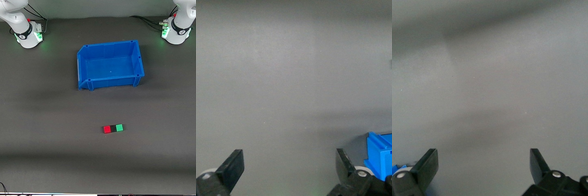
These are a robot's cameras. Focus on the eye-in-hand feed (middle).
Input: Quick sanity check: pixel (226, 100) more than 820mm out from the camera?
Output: No.
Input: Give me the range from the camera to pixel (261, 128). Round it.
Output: 62cm.
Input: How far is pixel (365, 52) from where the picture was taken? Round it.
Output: 56cm.
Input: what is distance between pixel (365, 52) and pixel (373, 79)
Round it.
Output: 10cm.
